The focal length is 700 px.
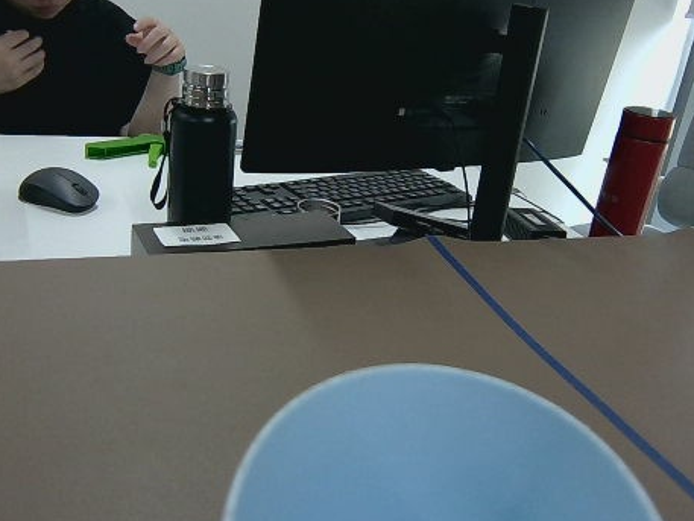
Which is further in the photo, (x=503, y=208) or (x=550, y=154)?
(x=550, y=154)

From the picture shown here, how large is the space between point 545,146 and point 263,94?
42.8 cm

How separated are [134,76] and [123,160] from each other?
24.9 cm

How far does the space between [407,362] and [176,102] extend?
0.407m

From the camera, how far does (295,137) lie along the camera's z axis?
28.29 inches

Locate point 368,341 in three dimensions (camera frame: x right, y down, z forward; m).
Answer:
(0.016, 0.058, 0.513)

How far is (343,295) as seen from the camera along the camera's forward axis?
572 mm

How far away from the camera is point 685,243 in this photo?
0.781 metres

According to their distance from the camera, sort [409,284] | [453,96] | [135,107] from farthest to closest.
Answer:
1. [135,107]
2. [453,96]
3. [409,284]

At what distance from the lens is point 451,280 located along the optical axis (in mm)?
620

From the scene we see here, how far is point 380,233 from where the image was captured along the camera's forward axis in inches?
36.78

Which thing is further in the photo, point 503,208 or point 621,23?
point 621,23

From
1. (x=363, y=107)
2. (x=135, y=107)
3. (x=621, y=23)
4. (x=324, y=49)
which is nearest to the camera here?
(x=324, y=49)

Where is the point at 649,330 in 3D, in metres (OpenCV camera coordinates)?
(0.252, 0.058, 0.585)

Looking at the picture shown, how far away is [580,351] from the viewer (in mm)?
537

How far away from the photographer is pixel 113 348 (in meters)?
0.463

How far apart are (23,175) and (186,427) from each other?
727mm

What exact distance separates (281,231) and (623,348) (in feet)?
1.204

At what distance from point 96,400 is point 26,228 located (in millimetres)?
501

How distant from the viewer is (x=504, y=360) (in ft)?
1.678

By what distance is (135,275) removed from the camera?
55.7cm

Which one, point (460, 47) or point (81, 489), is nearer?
point (81, 489)

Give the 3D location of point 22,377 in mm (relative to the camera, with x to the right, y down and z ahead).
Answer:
(-193, 69, 424)
